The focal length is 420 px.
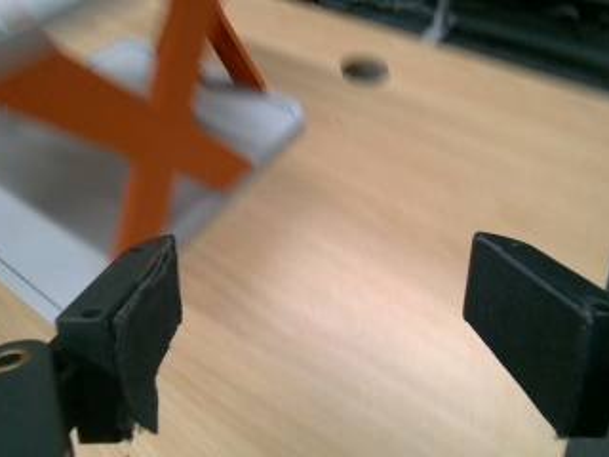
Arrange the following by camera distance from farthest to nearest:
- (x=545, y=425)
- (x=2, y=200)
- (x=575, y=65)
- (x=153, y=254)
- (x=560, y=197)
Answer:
(x=575, y=65)
(x=560, y=197)
(x=2, y=200)
(x=545, y=425)
(x=153, y=254)

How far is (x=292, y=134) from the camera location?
1.158 feet

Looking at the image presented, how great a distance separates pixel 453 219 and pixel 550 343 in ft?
0.79

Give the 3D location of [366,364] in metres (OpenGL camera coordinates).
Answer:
(0.036, -0.079, -0.241)

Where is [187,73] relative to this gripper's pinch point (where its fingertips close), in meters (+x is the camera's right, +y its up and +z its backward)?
(-0.066, 0.089, -0.104)

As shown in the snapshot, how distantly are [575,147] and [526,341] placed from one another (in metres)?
0.34

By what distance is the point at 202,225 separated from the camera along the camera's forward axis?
29.7 centimetres

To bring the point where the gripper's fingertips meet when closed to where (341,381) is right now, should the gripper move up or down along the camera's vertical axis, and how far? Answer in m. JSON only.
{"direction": "down", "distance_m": 0.080}

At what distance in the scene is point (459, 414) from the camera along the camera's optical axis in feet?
0.74

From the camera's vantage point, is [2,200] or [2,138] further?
[2,138]

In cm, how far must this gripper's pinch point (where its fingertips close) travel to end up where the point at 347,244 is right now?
18.0

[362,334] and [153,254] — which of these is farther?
[362,334]

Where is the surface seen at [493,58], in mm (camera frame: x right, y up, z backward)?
(749, 676, -1661)

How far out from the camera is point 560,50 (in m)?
1.69

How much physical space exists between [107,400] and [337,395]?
184 mm

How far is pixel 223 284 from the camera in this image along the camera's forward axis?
0.885 ft

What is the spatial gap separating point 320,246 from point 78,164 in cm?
20.3

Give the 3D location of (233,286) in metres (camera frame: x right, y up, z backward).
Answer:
(-0.047, -0.038, -0.269)

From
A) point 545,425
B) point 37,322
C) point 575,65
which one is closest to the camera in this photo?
point 545,425

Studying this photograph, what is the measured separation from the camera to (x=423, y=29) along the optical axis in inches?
70.16

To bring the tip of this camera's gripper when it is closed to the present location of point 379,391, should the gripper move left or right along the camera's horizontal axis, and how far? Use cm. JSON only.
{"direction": "right", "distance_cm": 3.7}

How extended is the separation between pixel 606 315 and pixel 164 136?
210 millimetres

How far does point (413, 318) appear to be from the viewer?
0.26 m

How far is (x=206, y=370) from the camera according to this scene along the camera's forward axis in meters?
0.24

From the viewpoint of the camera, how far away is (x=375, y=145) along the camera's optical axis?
350 millimetres

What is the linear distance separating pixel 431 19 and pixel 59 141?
187.9 centimetres

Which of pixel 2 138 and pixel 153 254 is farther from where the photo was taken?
pixel 2 138
